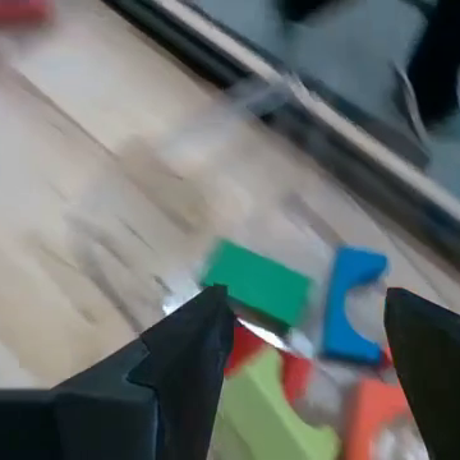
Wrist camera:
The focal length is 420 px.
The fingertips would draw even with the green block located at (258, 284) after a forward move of one hundred eight millimetres.
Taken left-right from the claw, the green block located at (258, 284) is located eighteen millimetres left.
